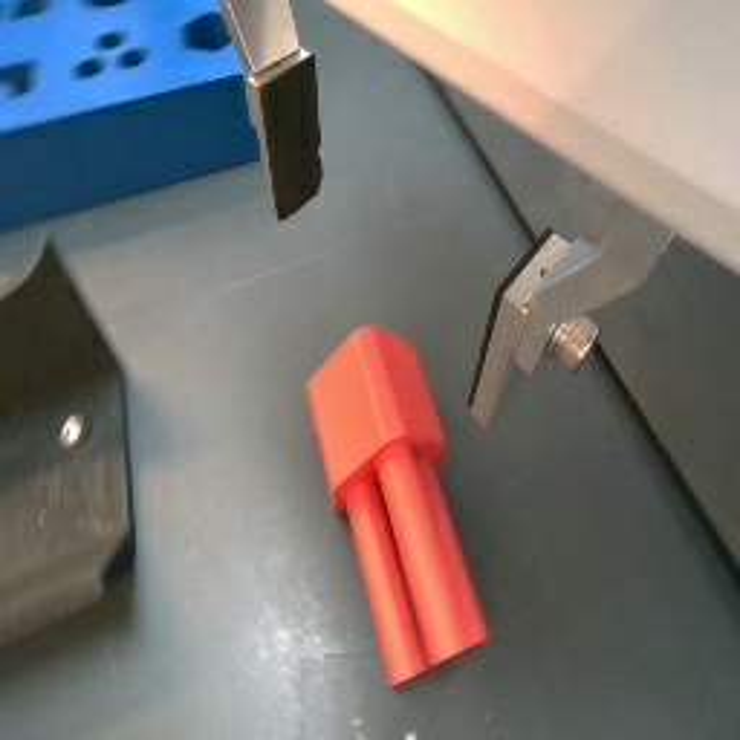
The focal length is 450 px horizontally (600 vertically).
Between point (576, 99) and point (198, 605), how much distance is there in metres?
0.197

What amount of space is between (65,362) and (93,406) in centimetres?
2.1

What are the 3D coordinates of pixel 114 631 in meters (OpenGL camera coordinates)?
(-0.106, -0.084, -0.191)

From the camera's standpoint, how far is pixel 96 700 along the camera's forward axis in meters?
0.180

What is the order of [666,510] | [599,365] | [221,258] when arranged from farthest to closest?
[221,258]
[599,365]
[666,510]

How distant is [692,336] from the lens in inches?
8.38

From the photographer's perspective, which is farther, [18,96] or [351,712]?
[18,96]

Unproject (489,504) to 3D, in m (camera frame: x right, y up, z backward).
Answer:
(0.061, -0.048, -0.214)

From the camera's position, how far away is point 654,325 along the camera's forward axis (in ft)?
0.738

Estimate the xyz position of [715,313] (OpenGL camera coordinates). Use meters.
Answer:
(0.164, 0.020, -0.207)

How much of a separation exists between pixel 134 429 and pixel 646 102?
9.37 inches

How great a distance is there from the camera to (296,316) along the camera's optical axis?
264 millimetres

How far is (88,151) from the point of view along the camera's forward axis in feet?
0.927

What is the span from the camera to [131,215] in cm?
30.2

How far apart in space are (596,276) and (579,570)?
0.145m

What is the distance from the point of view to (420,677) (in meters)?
0.183

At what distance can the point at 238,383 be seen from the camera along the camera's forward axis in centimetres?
24.4

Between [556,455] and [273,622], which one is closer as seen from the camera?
[273,622]

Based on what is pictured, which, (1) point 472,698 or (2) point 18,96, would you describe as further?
(2) point 18,96

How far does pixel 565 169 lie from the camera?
271 millimetres

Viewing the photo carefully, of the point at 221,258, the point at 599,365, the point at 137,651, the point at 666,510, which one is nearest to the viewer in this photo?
the point at 137,651

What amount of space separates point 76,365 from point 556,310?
22.6 centimetres

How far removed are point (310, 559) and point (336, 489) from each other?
1.27 inches
